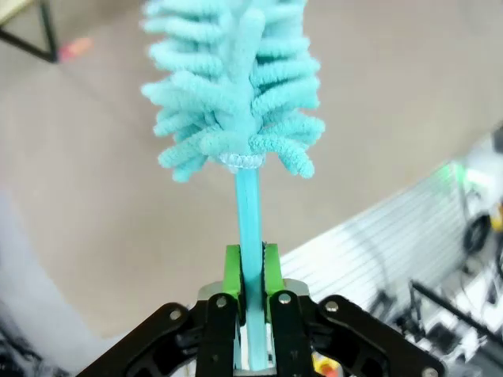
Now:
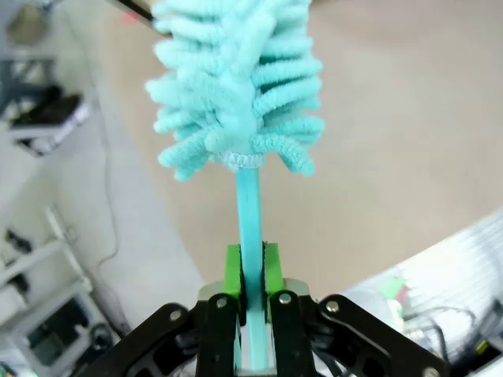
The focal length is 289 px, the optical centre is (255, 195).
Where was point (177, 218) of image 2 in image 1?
[194, 196]
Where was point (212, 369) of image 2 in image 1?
on the gripper
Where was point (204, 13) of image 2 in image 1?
moved
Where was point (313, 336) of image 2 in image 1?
on the gripper
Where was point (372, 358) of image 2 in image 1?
on the gripper
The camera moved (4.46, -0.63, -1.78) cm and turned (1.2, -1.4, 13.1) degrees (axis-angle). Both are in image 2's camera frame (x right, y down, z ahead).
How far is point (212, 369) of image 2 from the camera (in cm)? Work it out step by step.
Same point in image 1: it moves with the camera, so can't triangulate
Depth ≈ 7.5 cm
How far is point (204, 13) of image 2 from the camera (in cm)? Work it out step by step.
Same point in image 1: it moved, so can't triangulate
Depth ≈ 9.1 cm
